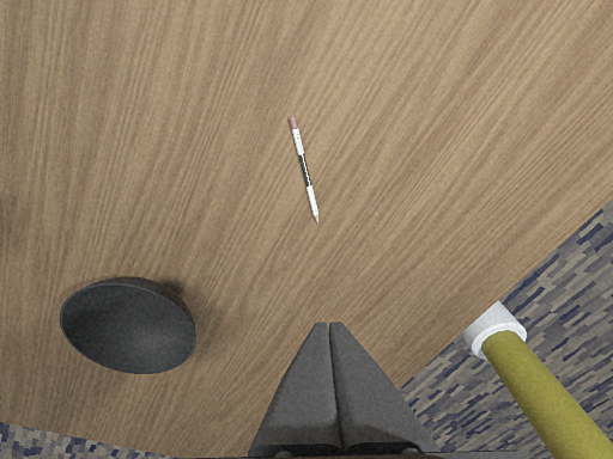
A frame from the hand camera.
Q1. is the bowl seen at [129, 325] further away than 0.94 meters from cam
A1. no

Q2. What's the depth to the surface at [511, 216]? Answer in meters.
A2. 0.382

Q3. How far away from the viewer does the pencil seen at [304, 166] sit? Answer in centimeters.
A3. 33.1

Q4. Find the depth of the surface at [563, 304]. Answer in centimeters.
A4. 157.7

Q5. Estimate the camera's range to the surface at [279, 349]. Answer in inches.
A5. 19.2

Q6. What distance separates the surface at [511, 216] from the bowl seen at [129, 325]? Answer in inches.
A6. 22.6

